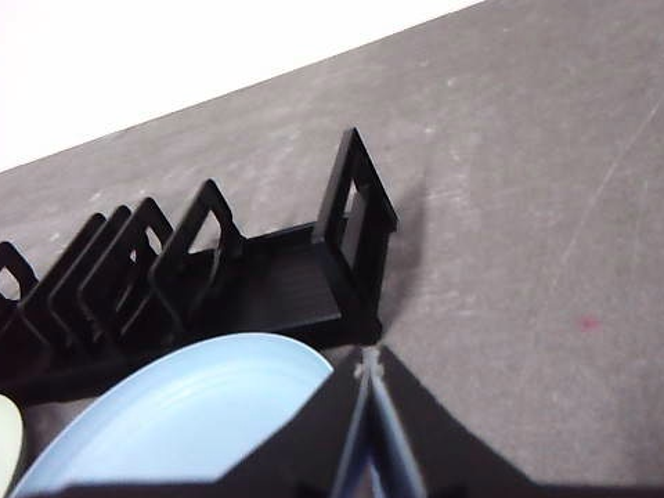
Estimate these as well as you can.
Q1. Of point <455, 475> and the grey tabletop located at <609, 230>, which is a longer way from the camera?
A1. The grey tabletop located at <609, 230>

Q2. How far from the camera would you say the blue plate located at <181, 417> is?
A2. 335 mm

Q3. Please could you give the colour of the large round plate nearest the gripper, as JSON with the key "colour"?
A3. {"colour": "light blue"}

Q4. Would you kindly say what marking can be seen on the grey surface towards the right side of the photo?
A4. A small red spot

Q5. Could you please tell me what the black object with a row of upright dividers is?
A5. A dish rack

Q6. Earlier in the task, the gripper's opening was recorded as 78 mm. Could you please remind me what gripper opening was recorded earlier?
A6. 78 mm

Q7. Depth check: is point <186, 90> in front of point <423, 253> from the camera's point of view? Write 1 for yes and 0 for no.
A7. 0

